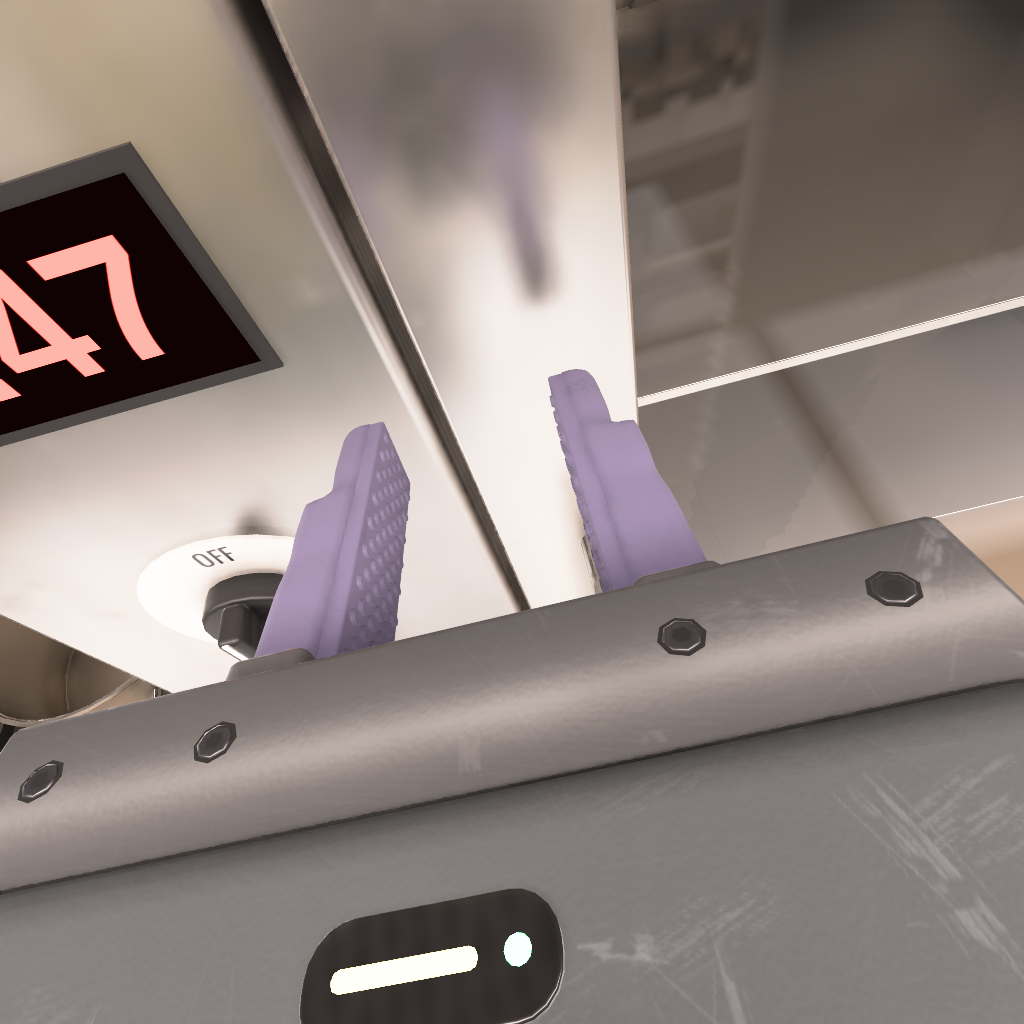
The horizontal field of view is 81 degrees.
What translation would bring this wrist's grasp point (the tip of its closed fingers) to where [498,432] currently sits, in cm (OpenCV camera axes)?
(0.5, -0.5, 4.0)

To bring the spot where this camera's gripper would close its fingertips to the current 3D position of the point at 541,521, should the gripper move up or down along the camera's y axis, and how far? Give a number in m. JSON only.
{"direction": "down", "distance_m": 0.024}

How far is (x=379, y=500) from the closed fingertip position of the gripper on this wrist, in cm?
3.7

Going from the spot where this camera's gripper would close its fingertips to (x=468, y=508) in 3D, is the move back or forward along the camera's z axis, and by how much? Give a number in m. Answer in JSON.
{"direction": "forward", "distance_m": 0.081}

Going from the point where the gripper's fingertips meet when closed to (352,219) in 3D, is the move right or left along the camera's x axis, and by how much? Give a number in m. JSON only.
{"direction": "left", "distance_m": 0.031}

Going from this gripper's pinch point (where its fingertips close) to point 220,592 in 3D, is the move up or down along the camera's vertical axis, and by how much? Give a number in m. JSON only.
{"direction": "down", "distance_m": 0.052}

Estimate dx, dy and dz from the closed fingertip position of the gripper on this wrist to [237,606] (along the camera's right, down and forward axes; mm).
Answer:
(-97, 57, 80)

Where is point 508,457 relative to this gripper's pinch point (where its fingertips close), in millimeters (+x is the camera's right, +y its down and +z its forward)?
(8, 2, 51)

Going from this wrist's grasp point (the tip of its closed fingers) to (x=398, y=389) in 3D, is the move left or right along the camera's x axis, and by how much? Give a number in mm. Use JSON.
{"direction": "left", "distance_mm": 25}

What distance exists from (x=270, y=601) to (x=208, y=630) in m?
0.035

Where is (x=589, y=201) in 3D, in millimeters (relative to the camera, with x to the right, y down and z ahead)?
(18, -70, 135)

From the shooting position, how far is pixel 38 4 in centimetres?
9.9

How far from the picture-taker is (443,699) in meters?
0.061

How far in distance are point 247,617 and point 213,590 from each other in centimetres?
2.2

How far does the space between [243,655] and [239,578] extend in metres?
0.030

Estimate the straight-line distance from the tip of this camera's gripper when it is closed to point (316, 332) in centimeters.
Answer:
5.1

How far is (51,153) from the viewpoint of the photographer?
117mm

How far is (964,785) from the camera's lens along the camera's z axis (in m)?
0.043

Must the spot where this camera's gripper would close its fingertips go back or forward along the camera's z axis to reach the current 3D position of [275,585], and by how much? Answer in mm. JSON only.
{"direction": "forward", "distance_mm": 87}

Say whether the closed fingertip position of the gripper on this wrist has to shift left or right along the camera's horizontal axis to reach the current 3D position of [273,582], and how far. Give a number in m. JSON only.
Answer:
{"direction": "left", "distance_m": 0.086}
